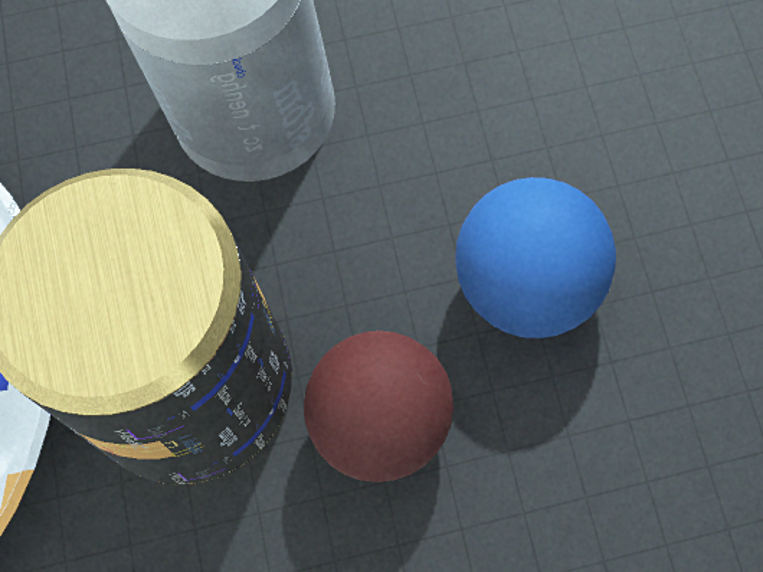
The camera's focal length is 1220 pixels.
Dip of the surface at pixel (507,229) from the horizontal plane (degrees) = 23
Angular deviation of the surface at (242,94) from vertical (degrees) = 0
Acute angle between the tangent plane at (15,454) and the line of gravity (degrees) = 61
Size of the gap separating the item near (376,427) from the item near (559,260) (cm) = 2.2
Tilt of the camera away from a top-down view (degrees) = 20
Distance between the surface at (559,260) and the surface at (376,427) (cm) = 8.1
